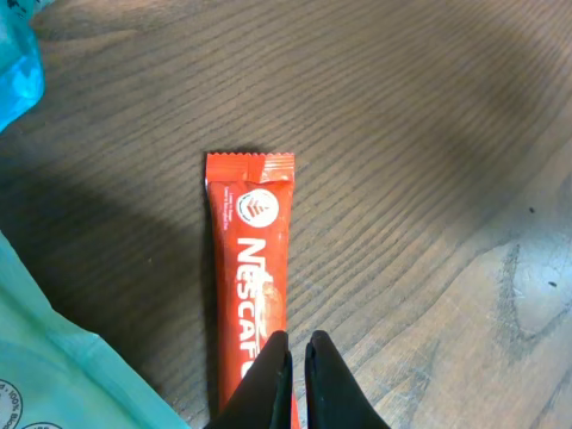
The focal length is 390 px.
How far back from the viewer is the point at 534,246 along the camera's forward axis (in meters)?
0.21

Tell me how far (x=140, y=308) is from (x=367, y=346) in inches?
3.49

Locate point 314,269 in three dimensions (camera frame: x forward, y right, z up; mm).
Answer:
(155, 11, -22)

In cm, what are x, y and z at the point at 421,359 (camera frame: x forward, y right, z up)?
(16.4, 5.8, -6.2)

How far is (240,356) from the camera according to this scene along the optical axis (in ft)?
0.41

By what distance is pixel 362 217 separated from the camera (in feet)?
0.56

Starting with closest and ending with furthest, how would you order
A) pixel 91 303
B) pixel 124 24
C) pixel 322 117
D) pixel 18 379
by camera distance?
pixel 18 379
pixel 91 303
pixel 124 24
pixel 322 117

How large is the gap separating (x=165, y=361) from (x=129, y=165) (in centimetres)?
6.9

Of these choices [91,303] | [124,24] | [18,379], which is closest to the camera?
[18,379]

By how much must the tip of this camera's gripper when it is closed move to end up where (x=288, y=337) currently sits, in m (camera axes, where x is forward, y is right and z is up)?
(0.049, 0.000, -0.012)

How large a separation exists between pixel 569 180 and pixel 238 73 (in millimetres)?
215

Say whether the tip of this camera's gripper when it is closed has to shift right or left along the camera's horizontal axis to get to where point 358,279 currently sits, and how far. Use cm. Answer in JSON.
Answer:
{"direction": "right", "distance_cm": 2.9}

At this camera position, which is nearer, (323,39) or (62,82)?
(62,82)

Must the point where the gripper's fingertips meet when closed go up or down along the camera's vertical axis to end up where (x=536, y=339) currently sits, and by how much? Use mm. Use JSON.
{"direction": "down", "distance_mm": 30}

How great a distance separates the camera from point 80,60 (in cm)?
14.1

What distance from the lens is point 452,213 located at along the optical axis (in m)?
0.19

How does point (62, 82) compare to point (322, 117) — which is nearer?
point (62, 82)

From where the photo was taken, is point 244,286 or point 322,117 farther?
point 322,117

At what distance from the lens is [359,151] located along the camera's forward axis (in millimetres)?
178

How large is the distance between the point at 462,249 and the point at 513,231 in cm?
4.0

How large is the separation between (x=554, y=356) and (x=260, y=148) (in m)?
0.18

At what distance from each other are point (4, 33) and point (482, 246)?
207 mm

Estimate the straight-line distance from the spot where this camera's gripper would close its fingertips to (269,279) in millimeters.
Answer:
39

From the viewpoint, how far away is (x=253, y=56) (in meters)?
0.17

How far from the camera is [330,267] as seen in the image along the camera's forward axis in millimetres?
158

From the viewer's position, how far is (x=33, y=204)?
0.407 ft

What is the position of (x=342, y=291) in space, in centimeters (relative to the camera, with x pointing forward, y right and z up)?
(15.8, 2.3, -3.1)
